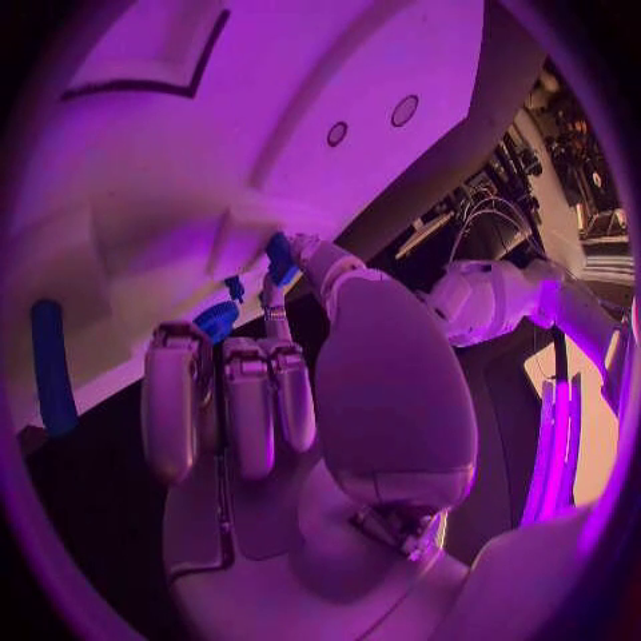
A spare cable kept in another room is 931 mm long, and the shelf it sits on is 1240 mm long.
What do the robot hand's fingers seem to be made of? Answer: They look like hard plastic or metal parts with smooth pads.
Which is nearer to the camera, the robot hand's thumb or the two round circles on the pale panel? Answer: The robot hand's thumb
Find the depth of the spot @ (x=202, y=148). (in mm) No need to be exact. Return JSON. Answer: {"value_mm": 48}
Report the point-to-point distance between the spot @ (x=202, y=148) and the spot at (x=176, y=250). (in mm) No need to be exact. Return JSON. Answer: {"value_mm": 49}
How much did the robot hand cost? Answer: Can't tell from the photo
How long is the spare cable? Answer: 931 mm
